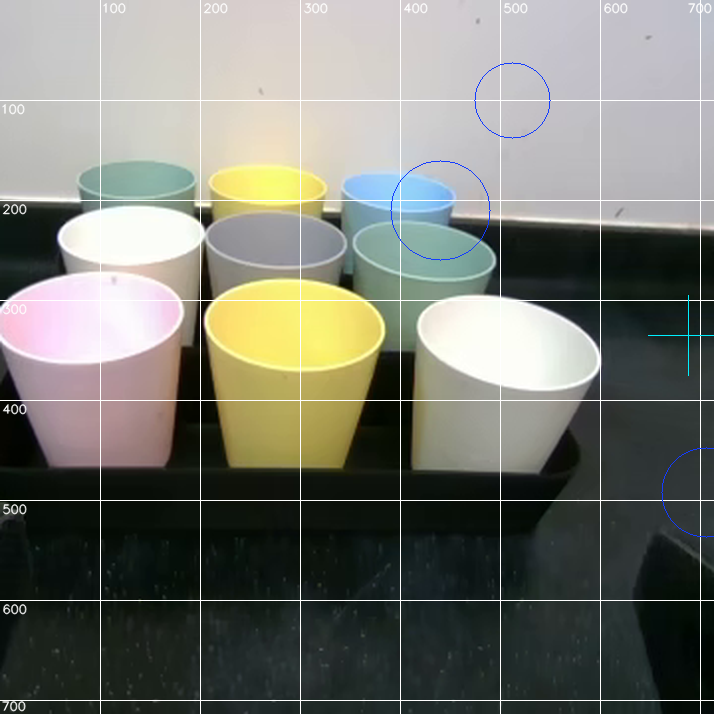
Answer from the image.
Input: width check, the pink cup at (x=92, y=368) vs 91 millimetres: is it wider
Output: nope
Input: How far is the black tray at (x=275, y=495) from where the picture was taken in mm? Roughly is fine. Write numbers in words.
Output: two hundred seventy millimetres
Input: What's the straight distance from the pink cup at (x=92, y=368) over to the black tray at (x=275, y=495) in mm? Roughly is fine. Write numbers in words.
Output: ninety-one millimetres
